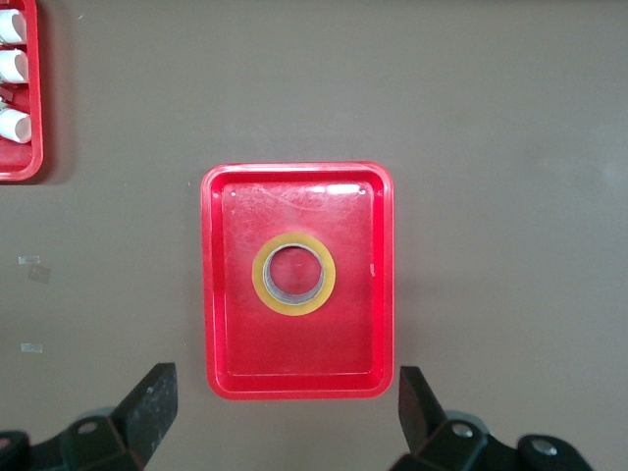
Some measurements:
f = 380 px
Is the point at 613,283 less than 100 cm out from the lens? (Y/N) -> Y
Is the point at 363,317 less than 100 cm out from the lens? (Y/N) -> Y
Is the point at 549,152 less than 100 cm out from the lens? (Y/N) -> Y
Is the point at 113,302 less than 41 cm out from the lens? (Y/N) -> N
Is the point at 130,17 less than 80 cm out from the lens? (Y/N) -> Y
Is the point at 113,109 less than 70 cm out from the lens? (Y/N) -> Y
